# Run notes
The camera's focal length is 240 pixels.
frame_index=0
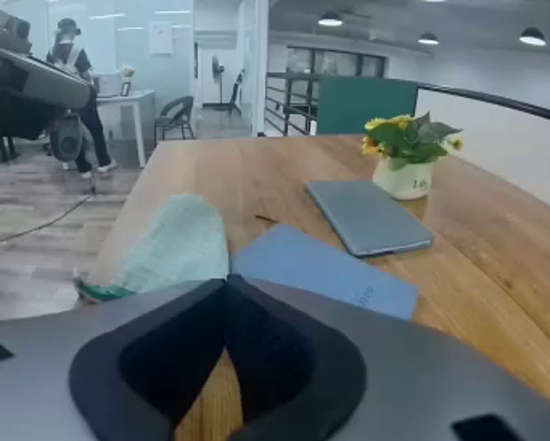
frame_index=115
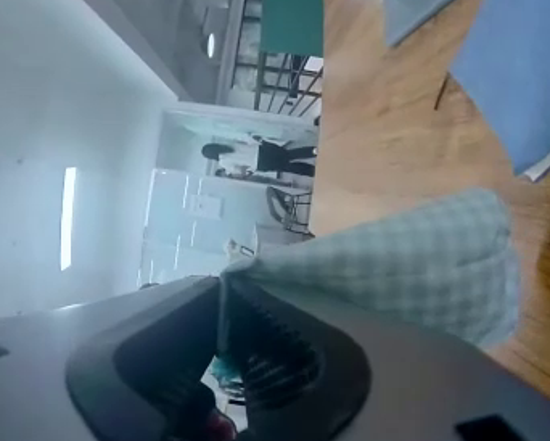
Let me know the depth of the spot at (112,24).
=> 44.7 in
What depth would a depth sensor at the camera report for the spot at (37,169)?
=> 71.6 in
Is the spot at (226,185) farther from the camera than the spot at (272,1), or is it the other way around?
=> the spot at (226,185)
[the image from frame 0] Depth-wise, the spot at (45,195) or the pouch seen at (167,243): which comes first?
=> the pouch seen at (167,243)
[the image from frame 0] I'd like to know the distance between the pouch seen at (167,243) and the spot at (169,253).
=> 0.5 in
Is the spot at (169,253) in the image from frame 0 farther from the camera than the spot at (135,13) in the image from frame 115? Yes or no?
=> no
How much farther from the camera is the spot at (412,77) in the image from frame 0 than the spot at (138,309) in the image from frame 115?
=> 193.8 in
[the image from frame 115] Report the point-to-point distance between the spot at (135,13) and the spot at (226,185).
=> 114.2 in
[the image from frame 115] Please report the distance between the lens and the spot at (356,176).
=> 18.3 in
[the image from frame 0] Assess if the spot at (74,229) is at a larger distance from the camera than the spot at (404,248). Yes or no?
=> yes
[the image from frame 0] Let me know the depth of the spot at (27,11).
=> 54.5 in
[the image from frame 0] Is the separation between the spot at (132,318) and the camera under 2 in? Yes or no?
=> no
